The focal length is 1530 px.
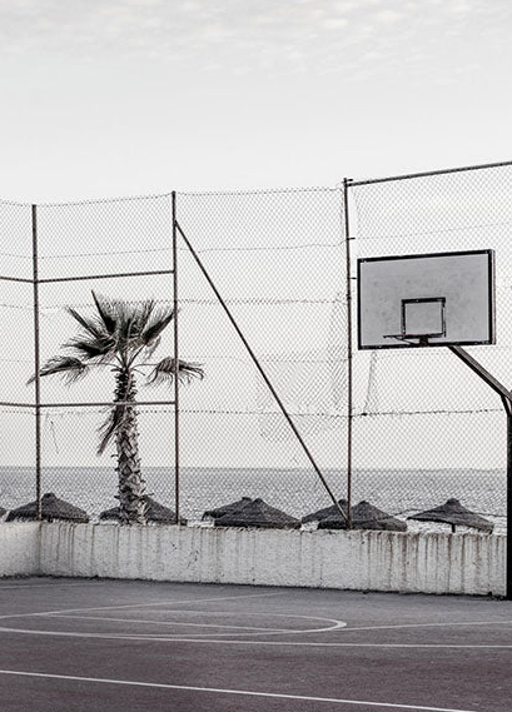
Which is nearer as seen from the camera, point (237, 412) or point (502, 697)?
point (502, 697)

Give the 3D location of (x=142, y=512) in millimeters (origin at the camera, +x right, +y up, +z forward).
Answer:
(-1649, -2265, 22138)

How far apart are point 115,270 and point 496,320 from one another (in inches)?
207

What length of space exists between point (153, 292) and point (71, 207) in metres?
1.46

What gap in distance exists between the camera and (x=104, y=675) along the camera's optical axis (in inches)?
410

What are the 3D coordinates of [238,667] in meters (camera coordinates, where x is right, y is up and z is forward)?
(-0.12, -2.19, 10.76)

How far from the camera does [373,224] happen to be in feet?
54.9

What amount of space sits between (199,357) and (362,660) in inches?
285

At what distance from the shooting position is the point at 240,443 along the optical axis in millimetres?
18135

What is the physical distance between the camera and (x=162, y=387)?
62.8ft

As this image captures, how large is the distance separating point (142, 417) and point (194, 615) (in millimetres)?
4652

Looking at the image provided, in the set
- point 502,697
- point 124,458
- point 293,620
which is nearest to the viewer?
point 502,697

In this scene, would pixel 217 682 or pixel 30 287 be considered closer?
pixel 217 682

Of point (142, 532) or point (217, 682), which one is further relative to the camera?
point (142, 532)

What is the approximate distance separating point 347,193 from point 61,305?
15.1ft

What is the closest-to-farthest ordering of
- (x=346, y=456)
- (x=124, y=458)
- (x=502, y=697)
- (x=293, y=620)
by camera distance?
(x=502, y=697)
(x=293, y=620)
(x=346, y=456)
(x=124, y=458)

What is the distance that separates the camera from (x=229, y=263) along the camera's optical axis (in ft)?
57.0

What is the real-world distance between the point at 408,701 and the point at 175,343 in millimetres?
10024

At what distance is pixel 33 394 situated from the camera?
19.7 metres

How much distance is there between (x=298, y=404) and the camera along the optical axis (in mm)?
17330

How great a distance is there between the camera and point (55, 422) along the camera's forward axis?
1979 centimetres

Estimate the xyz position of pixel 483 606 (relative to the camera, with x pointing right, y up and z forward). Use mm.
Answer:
(2359, -2592, 15820)

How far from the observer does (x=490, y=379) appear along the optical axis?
15989 millimetres
